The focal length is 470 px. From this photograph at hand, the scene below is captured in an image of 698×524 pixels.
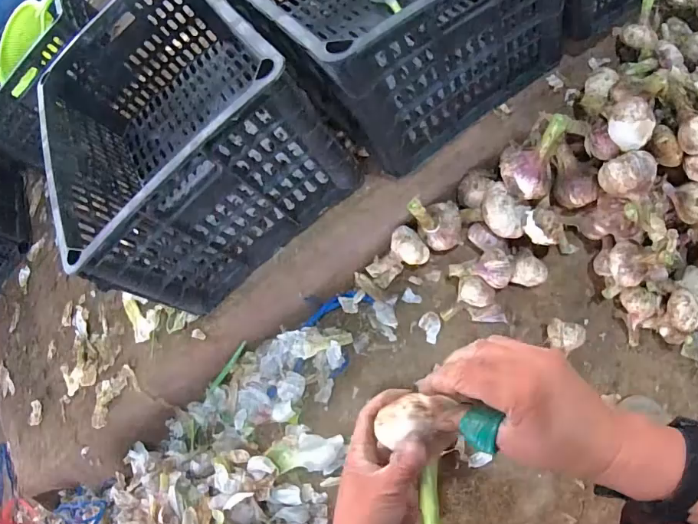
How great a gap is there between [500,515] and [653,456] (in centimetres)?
38.0

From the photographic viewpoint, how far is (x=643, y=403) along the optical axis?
1.661 feet

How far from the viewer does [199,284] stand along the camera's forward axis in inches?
22.52

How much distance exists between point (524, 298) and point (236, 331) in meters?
0.397

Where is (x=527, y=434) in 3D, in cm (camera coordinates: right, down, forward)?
(10.0, 9.5, 23.8)

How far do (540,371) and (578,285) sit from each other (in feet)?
1.312

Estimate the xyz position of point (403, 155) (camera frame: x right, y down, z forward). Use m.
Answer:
(0.062, -0.125, 0.540)

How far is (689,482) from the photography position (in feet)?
0.681

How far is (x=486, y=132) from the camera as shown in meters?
0.595

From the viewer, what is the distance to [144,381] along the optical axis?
62.8 centimetres

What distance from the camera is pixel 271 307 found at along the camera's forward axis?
2.036 ft

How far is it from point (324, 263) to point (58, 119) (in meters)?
0.459

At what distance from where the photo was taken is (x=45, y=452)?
663 mm

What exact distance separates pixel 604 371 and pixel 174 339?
0.587 metres

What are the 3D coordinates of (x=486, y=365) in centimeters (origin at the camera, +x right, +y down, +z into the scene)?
(8.0, 5.9, 26.0)

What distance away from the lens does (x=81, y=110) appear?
667mm

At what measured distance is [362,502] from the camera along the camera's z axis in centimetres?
28.8

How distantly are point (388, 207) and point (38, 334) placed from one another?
0.684m
